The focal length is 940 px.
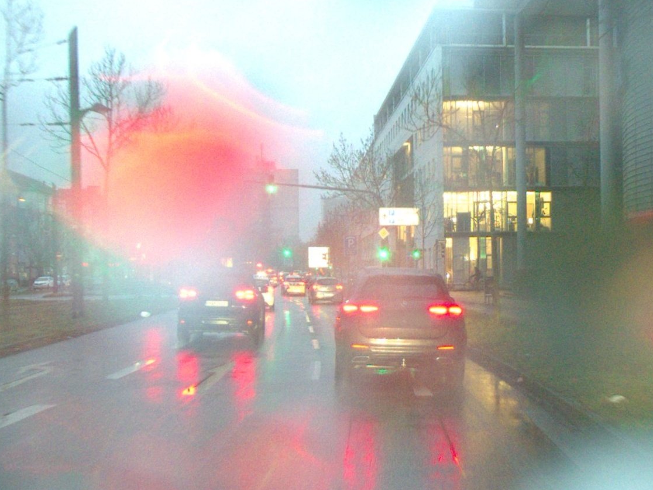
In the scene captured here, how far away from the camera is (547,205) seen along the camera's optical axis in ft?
247

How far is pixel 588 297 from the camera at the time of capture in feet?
139

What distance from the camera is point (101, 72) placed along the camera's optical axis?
120 ft

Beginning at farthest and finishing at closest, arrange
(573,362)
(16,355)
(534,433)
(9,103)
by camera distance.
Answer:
(9,103) > (16,355) > (573,362) > (534,433)

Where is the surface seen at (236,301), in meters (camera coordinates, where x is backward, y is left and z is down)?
(-21.03, 1.98, 1.18)

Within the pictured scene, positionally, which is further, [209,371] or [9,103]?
[9,103]

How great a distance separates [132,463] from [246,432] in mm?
1762

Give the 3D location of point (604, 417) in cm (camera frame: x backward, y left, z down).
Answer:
(-944, -284, 168)

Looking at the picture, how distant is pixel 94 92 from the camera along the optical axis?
3569 centimetres

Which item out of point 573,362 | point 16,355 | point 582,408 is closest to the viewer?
point 582,408

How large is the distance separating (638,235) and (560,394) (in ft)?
152

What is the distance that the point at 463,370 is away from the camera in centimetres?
1233

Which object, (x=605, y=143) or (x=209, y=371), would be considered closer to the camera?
(x=209, y=371)

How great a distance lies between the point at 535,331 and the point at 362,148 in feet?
83.1

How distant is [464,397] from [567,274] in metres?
34.2

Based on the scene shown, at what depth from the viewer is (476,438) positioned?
1227cm

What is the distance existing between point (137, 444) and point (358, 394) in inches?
162

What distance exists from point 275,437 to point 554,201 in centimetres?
6894

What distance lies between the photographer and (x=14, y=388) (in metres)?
13.3

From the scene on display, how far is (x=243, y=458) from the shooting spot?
813 cm

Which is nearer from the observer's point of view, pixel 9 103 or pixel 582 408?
pixel 582 408

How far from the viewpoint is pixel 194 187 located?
49229 mm

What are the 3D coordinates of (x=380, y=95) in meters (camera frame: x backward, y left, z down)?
(-46.09, -2.62, -6.92)
